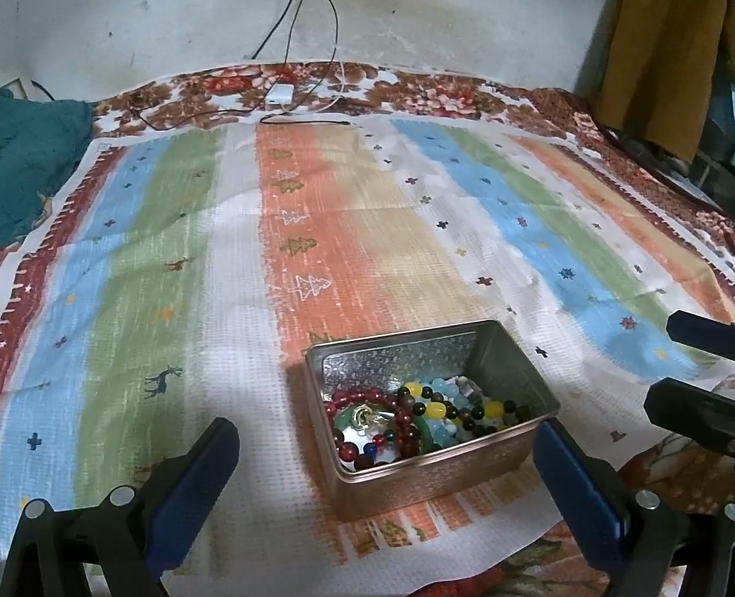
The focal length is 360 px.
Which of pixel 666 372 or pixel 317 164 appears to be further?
pixel 317 164

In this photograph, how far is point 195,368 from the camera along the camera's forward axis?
0.866ft

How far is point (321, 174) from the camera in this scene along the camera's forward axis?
539mm

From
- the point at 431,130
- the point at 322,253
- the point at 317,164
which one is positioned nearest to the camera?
the point at 322,253

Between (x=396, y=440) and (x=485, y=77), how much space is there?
4.294 ft

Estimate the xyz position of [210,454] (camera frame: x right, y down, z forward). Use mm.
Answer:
(-44, 42, 88)

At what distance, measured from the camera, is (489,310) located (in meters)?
0.353

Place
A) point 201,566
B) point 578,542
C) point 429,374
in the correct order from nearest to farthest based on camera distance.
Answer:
1. point 578,542
2. point 201,566
3. point 429,374

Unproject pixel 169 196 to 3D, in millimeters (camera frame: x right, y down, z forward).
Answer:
(-294, -155, 468)

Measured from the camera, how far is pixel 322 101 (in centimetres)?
83.0

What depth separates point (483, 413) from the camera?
23.3 cm

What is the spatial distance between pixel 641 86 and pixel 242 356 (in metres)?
1.489

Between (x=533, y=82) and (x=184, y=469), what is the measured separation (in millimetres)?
1542

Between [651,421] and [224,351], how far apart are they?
28.8cm

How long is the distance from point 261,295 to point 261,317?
0.032 meters

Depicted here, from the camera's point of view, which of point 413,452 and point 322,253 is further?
point 322,253

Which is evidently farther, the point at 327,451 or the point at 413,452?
the point at 413,452

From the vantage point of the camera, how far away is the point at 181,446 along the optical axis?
0.211 metres

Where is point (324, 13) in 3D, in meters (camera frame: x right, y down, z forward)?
(-0.139, -0.860, 0.838)

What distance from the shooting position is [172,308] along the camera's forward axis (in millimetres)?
312

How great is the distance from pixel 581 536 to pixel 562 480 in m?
0.018

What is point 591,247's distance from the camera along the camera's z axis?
0.492 meters

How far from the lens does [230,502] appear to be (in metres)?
0.192
